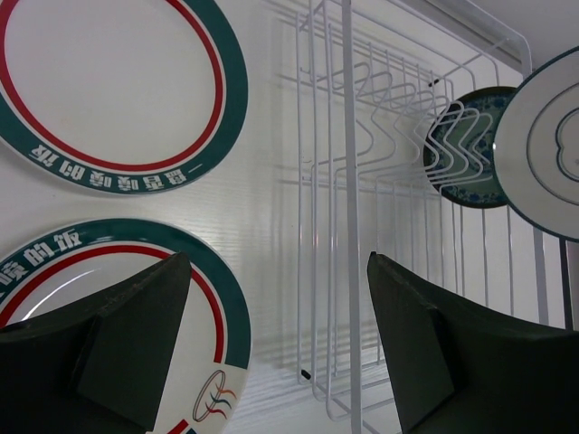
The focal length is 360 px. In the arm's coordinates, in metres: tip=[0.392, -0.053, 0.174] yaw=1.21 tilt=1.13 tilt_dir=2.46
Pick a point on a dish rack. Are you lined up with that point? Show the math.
Dish rack: at (374, 81)
Going straight down, the gripper lands at: (172, 269)
Gap right in the image ≈ 0.237 m
Gap up in the image ≈ 0.231 m
Image right, in the arm's axes = (cos(yaw), sin(yaw)) = (cos(1.21), sin(1.21)) = (0.353, 0.936)
Image up, in the arm's axes = (-sin(yaw), cos(yaw)) = (-0.936, 0.353)
Move = gap right × image right + gap up × image up = 0.237 × (0.353, 0.936) + 0.231 × (-0.936, 0.353) = (-0.133, 0.303) m
New position = tip + move = (0.392, -0.053) + (-0.133, 0.303) = (0.259, 0.250) m
Distance to move = √((-0.133)² + 0.303²) = 0.331 m
Lined up (within 0.02 m)? 0.331 ≥ 0.02, so no
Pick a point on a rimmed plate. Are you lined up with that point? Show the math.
Rimmed plate: at (479, 192)
Going straight down, the gripper lands at: (172, 269)
Gap right in the image ≈ 0.353 m
Gap up in the image ≈ 0.093 m
Image right, in the arm's axes = (cos(yaw), sin(yaw)) = (cos(1.21), sin(1.21)) = (0.353, 0.936)
Image up, in the arm's axes = (-sin(yaw), cos(yaw)) = (-0.936, 0.353)
Move = gap right × image right + gap up × image up = 0.353 × (0.353, 0.936) + 0.093 × (-0.936, 0.353) = (0.038, 0.363) m
New position = tip + move = (0.392, -0.053) + (0.038, 0.363) = (0.430, 0.310) m
Distance to move = √(0.038² + 0.363²) = 0.365 m
Lined up (within 0.02 m)? 0.365 ≥ 0.02, so no
